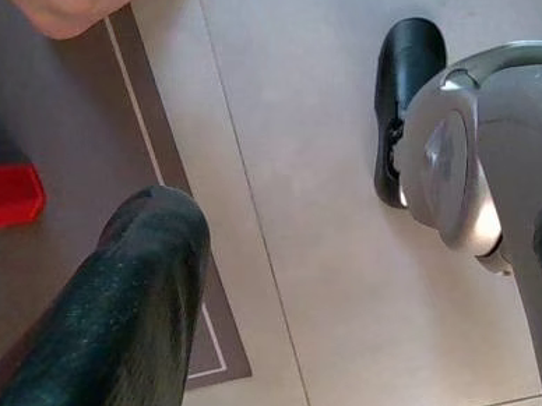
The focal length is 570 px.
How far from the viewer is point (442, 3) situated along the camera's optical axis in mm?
570

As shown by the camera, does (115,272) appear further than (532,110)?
No

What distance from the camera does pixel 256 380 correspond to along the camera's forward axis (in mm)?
705

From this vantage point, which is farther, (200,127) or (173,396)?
(200,127)

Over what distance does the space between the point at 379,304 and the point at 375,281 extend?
3.1cm

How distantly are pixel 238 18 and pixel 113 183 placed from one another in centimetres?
23.4

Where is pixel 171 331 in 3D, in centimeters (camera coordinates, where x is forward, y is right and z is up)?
(7.8, -1.3, -1.7)

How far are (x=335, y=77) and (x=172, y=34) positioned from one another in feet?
0.59

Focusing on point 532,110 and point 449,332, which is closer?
point 532,110

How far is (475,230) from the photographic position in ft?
0.82

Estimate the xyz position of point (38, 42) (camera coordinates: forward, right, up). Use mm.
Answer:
(636, -248, 173)

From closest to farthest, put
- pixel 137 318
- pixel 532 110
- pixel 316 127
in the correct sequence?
pixel 137 318 → pixel 532 110 → pixel 316 127

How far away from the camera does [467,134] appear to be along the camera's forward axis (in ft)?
0.80

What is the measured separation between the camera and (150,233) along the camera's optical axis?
0.08 metres

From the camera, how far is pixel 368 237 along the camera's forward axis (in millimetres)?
645

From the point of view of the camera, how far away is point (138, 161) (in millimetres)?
660

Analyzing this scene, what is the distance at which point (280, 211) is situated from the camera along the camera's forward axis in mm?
649

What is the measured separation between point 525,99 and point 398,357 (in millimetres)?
551

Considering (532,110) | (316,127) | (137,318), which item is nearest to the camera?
(137,318)

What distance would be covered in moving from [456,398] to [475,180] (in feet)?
1.74

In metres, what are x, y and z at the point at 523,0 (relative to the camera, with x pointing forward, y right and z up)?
(0.560, 0.263, 0.213)

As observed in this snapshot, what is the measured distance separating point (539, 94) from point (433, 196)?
11.8 cm

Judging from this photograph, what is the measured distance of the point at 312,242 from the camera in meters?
0.65
